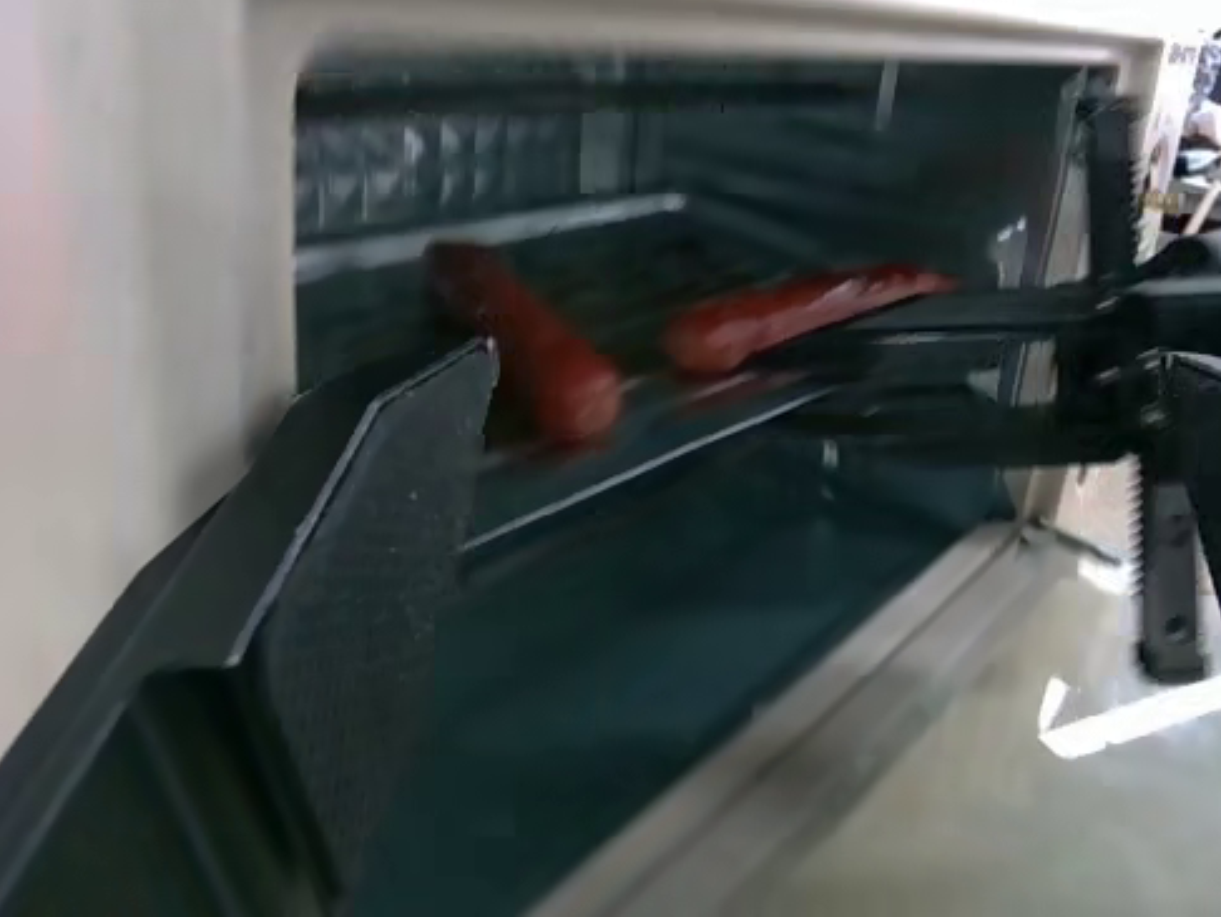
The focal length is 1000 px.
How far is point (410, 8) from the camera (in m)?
0.103
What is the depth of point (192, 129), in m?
0.082
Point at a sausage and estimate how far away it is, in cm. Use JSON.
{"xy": [719, 332], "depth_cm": 25.2}
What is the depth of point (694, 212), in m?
0.452
